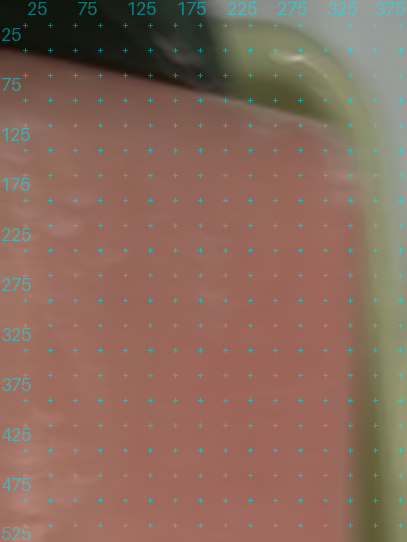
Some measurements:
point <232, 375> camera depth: 8.0 centimeters
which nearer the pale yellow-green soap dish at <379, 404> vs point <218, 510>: point <218, 510>
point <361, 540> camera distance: 12.8 centimeters
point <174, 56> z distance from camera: 8.2 centimeters
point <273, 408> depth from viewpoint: 8.3 centimeters
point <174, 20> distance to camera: 8.1 centimeters
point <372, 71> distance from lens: 16.4 centimeters
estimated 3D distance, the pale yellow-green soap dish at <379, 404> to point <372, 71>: 7.3 centimeters
